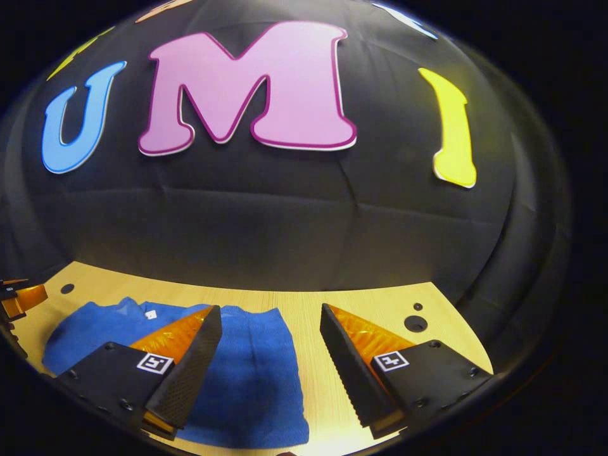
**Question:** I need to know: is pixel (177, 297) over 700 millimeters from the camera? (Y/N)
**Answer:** N

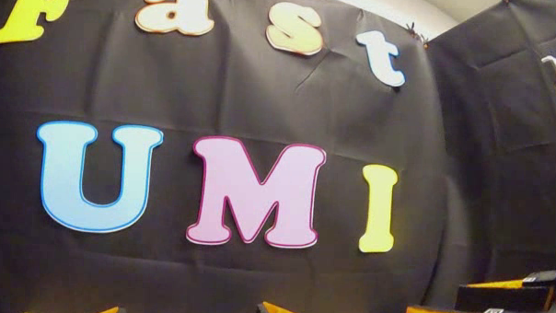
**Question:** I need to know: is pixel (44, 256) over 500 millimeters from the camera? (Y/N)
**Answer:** N

